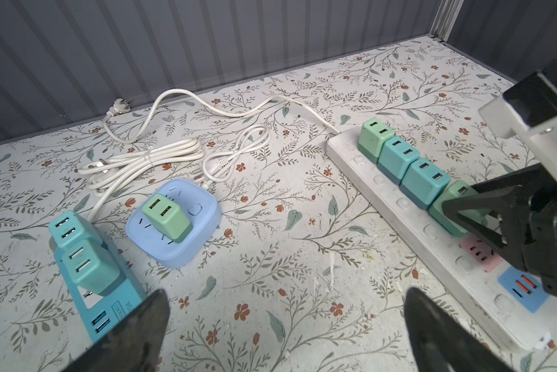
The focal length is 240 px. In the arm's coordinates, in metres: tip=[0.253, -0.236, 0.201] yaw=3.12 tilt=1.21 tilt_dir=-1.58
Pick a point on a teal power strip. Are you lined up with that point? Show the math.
Teal power strip: pixel (103, 309)
Where the gripper would land if it went straight down: (292, 362)
Gap right in the image ≈ -0.191 m
Gap up in the image ≈ 0.041 m
Image right, in the arm's axes = (cos(yaw), sin(yaw)) = (cos(3.12), sin(3.12)) = (-1.000, 0.022)
Image up, in the arm's axes = (-sin(yaw), cos(yaw)) = (-0.022, -1.000)
Move = gap right × image right + gap up × image up = -0.191 × (-1.000, 0.022) + 0.041 × (-0.022, -1.000) = (0.190, -0.045) m
New position = tip + move = (0.253, -0.236) + (0.190, -0.045) = (0.443, -0.281) m
Distance to move = √(0.190² + (-0.045)²) = 0.195 m
Lined up (within 0.02 m)? 0.195 ≥ 0.02, so no
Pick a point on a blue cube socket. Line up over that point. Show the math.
Blue cube socket: pixel (424, 183)
Where the gripper would land if it went straight down: (292, 362)
Gap right in the image ≈ 0.160 m
Gap up in the image ≈ 0.146 m
Image right, in the arm's axes = (cos(yaw), sin(yaw)) = (cos(3.12), sin(3.12)) = (-1.000, 0.022)
Image up, in the arm's axes = (-sin(yaw), cos(yaw)) = (-0.022, -1.000)
Move = gap right × image right + gap up × image up = 0.160 × (-1.000, 0.022) + 0.146 × (-0.022, -1.000) = (-0.163, -0.142) m
New position = tip + move = (0.253, -0.236) + (-0.163, -0.142) = (0.090, -0.378) m
Distance to move = √((-0.163)² + (-0.142)²) = 0.216 m
Lined up before moving (within 0.02 m)? 0.216 ≥ 0.02, so no
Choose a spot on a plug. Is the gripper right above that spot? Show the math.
Plug: pixel (401, 154)
Where the gripper would land if it went straight down: (292, 362)
Gap right in the image ≈ 0.143 m
Gap up in the image ≈ 0.183 m
Image right, in the arm's axes = (cos(yaw), sin(yaw)) = (cos(3.12), sin(3.12)) = (-1.000, 0.022)
Image up, in the arm's axes = (-sin(yaw), cos(yaw)) = (-0.022, -1.000)
Move = gap right × image right + gap up × image up = 0.143 × (-1.000, 0.022) + 0.183 × (-0.022, -1.000) = (-0.147, -0.180) m
New position = tip + move = (0.253, -0.236) + (-0.147, -0.180) = (0.106, -0.416) m
Distance to move = √((-0.147)² + (-0.180)²) = 0.232 m
Lined up (within 0.02 m)? 0.232 ≥ 0.02, so no
